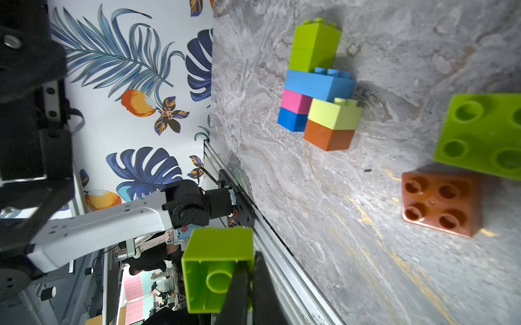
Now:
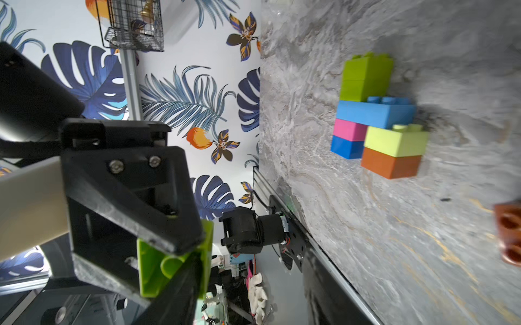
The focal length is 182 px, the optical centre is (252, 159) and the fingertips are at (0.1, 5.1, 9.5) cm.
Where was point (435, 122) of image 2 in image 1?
[368, 98]
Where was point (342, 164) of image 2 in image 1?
[288, 138]
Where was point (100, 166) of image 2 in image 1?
out of view
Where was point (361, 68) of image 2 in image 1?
[311, 36]
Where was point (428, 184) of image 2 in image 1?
[356, 156]
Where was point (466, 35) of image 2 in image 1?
[402, 13]
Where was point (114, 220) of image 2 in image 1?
out of view
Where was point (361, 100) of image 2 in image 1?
[309, 71]
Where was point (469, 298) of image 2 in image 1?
[374, 250]
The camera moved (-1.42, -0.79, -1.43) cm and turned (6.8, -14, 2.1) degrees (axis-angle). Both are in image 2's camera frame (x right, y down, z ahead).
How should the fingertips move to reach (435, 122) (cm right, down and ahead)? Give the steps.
In image 1: (368, 98)
Lens distortion: small, but non-square pixels can throw off triangulation
Depth ≈ 14.9 cm
Right of the camera ≈ 15.0 cm
Down from the camera ≈ -2.8 cm
From the fingertips = (right, down, depth) - fingertips = (15.0, -2.8, 14.9) - (0.1, 5.1, 9.5) = (14.9, -7.9, 5.4) cm
Between the fingers? no
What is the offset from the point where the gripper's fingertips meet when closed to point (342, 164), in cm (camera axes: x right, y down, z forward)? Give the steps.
In image 1: (288, 138)
Lens distortion: small
Corrected for the turn = (288, 138) rotated by (-6.8, 14, -2.1) degrees = (337, 157)
Shift in y = 157 - 164 = -7 px, too small to triangulate
Depth ≈ 25.4 cm
Right of the camera = (x - centre x) * depth / focal length = (342 - 252) * 25.4 / 182 = 12.6 cm
Down from the camera = (y - centre y) * depth / focal length = (164 - 159) * 25.4 / 182 = 0.7 cm
From the fingertips = (right, down, depth) - fingertips = (12.6, 0.7, 25.4) - (0.1, 5.1, 9.5) = (12.5, -4.4, 15.9) cm
Between the fingers? no
